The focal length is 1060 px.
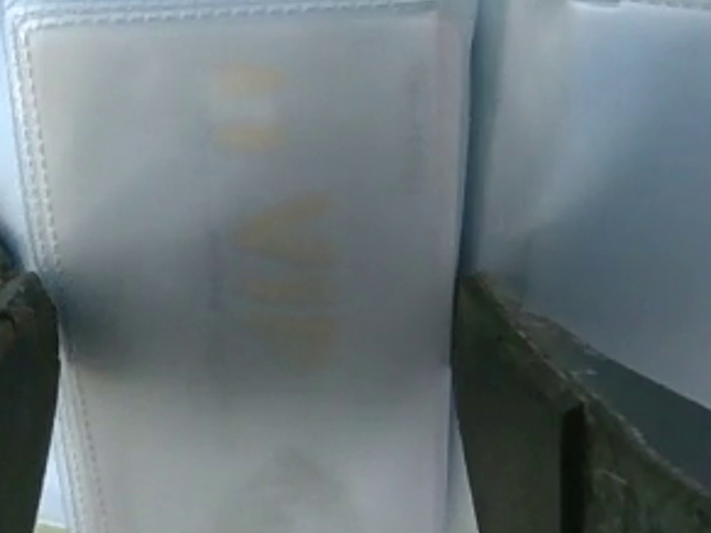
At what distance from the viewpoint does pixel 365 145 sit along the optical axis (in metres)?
0.133

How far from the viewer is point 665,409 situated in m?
0.100

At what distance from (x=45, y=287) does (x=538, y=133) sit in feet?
0.225

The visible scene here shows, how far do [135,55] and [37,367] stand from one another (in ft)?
0.134

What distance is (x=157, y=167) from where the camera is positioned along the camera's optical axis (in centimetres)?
13.4

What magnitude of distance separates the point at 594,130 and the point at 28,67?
71mm

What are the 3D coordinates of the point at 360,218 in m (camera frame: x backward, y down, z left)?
(-0.138, -0.006, 0.000)

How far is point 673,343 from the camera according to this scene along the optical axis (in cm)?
14.7

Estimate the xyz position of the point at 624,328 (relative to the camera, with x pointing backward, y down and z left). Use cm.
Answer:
(-14.6, 0.8, -3.6)

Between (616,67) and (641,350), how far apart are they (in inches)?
1.59

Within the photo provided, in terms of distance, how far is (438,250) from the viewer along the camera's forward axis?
14.0 cm

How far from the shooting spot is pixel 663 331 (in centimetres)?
14.6

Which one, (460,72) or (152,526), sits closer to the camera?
(460,72)

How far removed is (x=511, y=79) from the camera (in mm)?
131

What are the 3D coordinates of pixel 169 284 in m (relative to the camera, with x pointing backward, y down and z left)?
(-0.142, 0.002, 0.025)

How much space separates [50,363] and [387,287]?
4.5 cm

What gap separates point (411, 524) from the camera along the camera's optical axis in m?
0.162

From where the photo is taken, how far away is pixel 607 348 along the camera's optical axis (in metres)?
0.148

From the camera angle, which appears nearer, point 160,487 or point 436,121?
point 436,121

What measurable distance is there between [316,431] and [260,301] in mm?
23
